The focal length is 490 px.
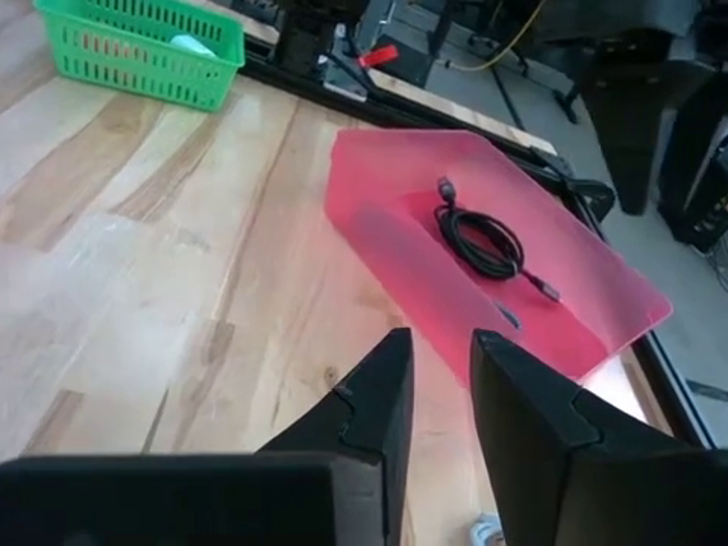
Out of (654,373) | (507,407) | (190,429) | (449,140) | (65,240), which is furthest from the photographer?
(449,140)

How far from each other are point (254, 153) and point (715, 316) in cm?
278.7

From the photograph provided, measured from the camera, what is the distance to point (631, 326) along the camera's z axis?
402mm

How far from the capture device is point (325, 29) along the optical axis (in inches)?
20.85

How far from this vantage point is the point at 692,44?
19.6 cm

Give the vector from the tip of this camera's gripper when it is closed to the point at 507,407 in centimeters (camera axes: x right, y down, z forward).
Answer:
(0.3, 0.4, -3.0)

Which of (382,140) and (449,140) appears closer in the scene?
(382,140)

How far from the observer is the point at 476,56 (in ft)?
13.257

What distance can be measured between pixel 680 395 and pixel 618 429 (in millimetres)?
396

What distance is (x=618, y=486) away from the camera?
4.7cm

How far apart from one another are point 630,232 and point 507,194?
8.994 feet

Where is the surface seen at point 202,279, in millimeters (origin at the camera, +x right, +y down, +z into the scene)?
(-101, 4, 320)

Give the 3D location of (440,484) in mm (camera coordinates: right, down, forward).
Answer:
(43, 117, 270)

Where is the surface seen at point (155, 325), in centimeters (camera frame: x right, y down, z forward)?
(-11.5, 2.9, 28.4)

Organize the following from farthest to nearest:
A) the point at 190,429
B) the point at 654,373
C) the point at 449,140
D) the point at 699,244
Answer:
the point at 699,244, the point at 449,140, the point at 654,373, the point at 190,429

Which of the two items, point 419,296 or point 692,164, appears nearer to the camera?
point 692,164

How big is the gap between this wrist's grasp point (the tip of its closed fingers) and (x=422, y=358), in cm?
23.2

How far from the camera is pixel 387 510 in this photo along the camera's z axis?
6.6 cm

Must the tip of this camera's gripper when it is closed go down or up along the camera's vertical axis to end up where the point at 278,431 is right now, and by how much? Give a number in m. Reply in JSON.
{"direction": "down", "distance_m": 0.065}

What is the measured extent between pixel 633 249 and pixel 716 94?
273.8 cm

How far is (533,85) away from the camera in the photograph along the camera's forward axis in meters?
4.231

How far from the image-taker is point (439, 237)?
44.6 cm

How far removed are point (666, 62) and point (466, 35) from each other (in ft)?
14.479

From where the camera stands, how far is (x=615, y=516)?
47 millimetres

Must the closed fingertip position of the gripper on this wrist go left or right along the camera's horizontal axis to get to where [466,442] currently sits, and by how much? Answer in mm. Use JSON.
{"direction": "right", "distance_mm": 43}

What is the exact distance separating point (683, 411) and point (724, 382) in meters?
2.123

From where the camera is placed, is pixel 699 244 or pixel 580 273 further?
pixel 699 244
